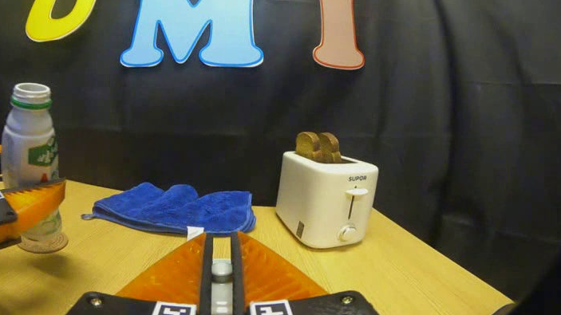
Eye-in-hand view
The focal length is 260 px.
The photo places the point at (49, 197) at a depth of 14.6 centimeters.
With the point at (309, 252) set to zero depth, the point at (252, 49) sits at 14.5 centimeters.
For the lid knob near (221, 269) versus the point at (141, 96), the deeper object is the point at (141, 96).
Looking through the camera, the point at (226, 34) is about 54.5 centimeters away.
